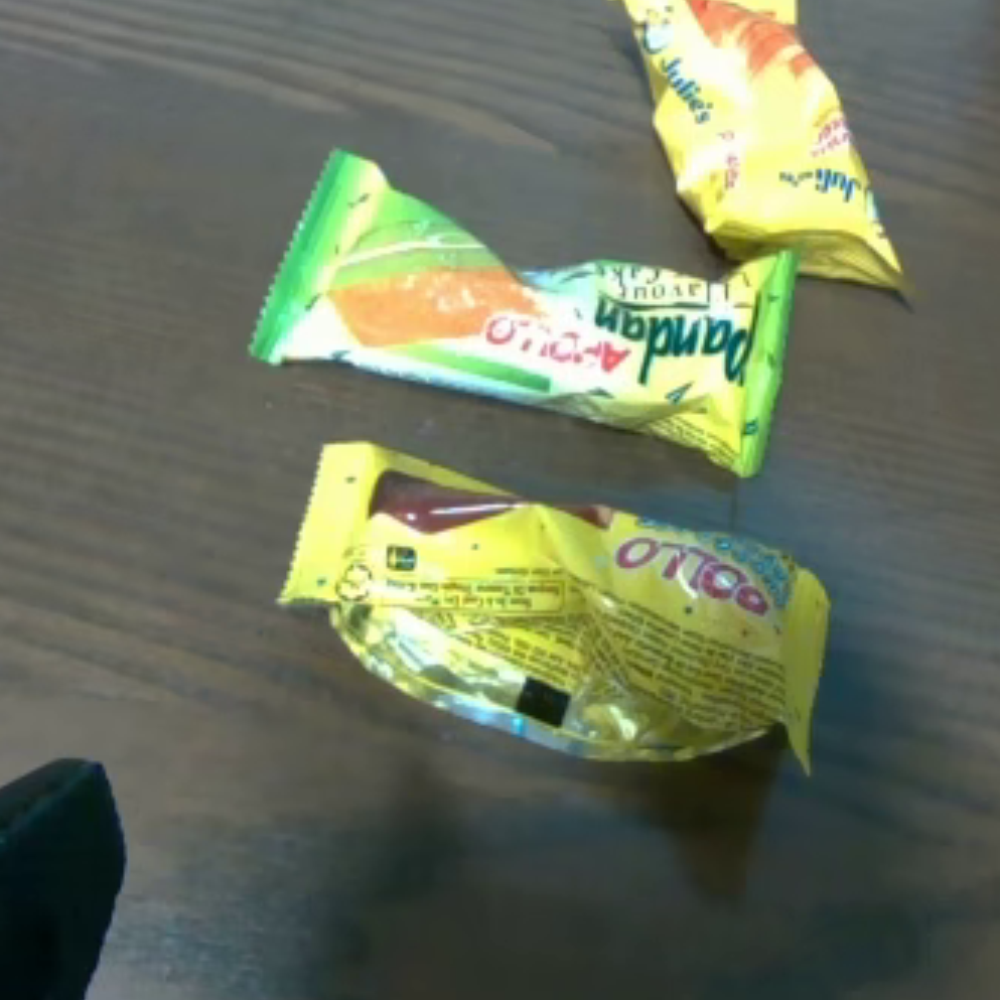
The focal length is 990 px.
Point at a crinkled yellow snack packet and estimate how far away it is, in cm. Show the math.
Location: (608, 632)
Edges: (295, 555), (816, 685)
Apparent size = sqrt((816 - 295)^2 + (685 - 555)^2) = 537 px
True size: about 10.3 cm
Depth = focal length * true size / apparent size = 990 * 10.3 / 537 = 19.0 cm
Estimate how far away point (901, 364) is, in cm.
25.9
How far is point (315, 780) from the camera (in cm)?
18.8
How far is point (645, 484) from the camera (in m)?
0.231
